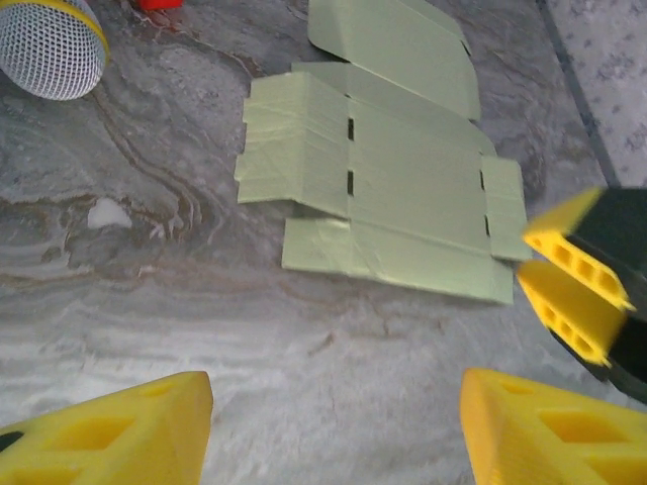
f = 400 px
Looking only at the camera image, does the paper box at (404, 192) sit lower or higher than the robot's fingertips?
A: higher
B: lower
A: higher
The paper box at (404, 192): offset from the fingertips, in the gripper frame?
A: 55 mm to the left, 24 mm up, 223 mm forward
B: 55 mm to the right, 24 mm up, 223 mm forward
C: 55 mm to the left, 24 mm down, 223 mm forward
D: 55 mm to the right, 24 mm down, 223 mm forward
D: 55 mm to the right, 24 mm down, 223 mm forward
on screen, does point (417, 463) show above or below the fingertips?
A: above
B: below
B: below
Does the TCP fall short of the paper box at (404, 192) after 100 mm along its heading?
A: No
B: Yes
B: Yes
